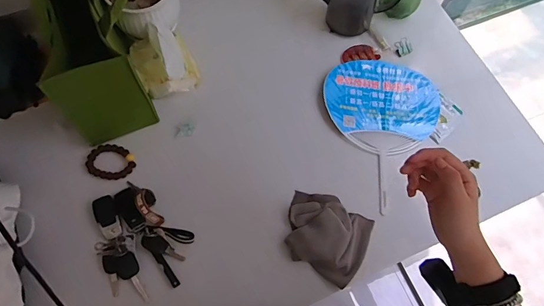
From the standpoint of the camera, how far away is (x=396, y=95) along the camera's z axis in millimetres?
755

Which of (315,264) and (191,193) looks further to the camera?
(191,193)

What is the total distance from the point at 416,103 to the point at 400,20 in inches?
8.02

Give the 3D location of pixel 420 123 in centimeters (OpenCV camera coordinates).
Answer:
(28.7, -5.7, 73.7)

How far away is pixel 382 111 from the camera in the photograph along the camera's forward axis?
744mm

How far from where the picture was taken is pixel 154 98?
2.364 feet

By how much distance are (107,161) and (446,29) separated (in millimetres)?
727

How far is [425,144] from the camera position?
72.0cm

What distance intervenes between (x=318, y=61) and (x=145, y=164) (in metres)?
0.387

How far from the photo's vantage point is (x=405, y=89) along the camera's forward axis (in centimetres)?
75.9

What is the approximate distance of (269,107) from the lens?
0.724 metres

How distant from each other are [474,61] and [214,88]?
21.01 inches

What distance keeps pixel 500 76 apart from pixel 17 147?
2.199 m

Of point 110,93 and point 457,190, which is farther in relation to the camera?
point 110,93

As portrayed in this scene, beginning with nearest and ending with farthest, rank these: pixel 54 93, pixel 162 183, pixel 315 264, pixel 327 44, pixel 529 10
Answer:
pixel 54 93
pixel 315 264
pixel 162 183
pixel 327 44
pixel 529 10

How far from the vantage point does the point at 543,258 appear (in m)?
1.615

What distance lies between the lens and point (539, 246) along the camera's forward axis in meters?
1.629

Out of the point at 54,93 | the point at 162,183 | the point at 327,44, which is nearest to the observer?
the point at 54,93

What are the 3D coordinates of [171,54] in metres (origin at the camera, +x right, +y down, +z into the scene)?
(-0.181, -0.177, 0.693)

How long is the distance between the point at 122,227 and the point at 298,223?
29.1cm

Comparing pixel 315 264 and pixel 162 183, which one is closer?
pixel 315 264

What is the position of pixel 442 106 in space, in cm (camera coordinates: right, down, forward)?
(34.0, -9.4, 76.2)

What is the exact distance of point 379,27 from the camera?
2.690 feet
